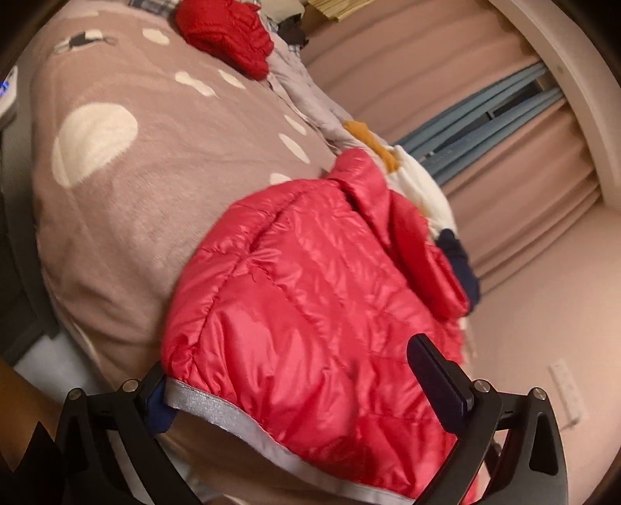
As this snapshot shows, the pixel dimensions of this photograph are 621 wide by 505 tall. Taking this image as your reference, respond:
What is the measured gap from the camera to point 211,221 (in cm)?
11.9

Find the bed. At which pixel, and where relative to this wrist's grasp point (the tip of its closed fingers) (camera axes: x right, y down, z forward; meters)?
(128, 210), offset (-0.081, -0.060, -0.047)

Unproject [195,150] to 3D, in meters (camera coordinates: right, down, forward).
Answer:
(-0.076, -0.077, 0.134)

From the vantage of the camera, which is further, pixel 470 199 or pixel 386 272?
pixel 470 199

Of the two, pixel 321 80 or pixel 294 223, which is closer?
pixel 294 223

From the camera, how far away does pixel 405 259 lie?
10.01 inches

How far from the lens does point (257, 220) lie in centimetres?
12.2

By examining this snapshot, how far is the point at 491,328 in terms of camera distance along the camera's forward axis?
3.636 ft

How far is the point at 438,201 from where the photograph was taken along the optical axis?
2.575 ft

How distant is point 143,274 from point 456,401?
13.0 cm

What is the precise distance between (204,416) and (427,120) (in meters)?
1.55

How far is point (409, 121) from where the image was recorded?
1142 mm

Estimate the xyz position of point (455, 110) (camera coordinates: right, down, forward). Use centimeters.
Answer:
(85.6, -91.4, 99.3)

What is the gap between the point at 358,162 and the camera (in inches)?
11.48

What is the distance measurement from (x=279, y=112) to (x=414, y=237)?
36.6 cm

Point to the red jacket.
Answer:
[311, 303]

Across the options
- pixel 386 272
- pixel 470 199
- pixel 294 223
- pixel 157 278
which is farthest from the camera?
pixel 470 199

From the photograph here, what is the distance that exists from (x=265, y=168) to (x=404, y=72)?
149.1 cm

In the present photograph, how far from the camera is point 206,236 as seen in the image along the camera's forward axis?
108 mm
